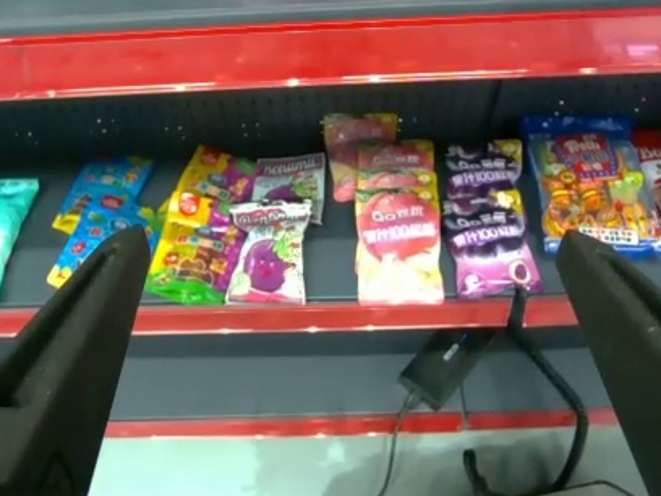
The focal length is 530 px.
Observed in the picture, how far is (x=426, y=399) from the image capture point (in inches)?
39.13

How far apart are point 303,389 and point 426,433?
0.261m

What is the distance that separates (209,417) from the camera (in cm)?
100.5

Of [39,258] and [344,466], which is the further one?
[344,466]

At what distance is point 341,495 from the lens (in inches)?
40.33

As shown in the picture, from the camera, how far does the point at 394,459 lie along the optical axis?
3.432 feet

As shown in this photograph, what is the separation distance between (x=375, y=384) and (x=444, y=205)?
0.431m

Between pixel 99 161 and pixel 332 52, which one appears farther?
pixel 99 161

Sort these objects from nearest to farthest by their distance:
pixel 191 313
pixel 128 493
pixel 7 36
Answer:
pixel 7 36 < pixel 191 313 < pixel 128 493

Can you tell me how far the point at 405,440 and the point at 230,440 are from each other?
0.358 meters

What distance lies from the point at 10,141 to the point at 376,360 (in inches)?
29.71

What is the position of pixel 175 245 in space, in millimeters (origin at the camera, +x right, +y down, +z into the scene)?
(-216, -2, 736)

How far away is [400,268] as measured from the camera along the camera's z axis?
0.706m

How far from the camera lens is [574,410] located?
1.010 meters

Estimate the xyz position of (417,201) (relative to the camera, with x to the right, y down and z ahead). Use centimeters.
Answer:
(11.8, -6.1, 72.9)

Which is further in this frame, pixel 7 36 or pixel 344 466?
pixel 344 466

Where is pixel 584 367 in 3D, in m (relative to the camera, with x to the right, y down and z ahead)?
(0.505, 0.239, 1.057)

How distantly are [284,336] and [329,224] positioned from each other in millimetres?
384

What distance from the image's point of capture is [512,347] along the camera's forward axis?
3.530 feet

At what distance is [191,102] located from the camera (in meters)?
0.795

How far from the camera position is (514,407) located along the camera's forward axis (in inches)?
40.24

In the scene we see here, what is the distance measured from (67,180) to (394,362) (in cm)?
67.4

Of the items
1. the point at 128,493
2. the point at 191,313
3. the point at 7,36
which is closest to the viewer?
the point at 7,36
